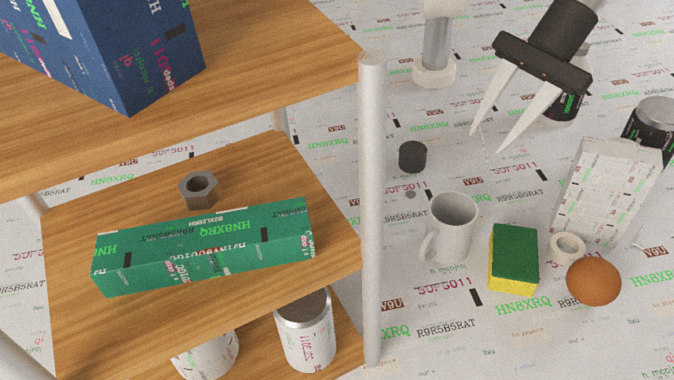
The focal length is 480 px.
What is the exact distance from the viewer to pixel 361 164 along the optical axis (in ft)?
1.20

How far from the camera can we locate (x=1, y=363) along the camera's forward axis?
0.31 m

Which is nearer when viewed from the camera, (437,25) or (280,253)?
(280,253)

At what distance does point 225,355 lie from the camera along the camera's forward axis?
1.905 ft

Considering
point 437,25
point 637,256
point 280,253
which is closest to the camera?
point 280,253

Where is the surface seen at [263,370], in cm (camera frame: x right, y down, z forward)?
(-9.3, 22.7, 60.7)

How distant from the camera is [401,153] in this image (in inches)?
33.12

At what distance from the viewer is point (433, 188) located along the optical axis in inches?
32.66

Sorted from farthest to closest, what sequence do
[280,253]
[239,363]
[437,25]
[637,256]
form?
[437,25] > [637,256] > [239,363] > [280,253]

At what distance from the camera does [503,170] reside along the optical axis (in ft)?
2.79

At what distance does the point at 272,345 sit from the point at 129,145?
42.9 cm

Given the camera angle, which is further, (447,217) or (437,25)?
(437,25)

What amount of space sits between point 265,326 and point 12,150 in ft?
1.46

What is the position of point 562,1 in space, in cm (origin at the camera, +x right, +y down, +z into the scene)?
(28.7, -24.0, 61.3)

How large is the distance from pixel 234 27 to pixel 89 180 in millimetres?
672

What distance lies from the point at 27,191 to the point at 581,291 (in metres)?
0.63

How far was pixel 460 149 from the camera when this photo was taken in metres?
0.90

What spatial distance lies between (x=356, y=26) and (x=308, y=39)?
0.97 metres

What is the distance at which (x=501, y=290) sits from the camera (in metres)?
0.68

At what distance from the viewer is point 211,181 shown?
0.51 metres

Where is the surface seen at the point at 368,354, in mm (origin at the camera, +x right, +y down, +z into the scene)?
(39, 202, 592)

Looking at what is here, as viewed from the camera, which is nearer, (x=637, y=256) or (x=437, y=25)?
(x=637, y=256)

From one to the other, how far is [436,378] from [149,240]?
0.39m
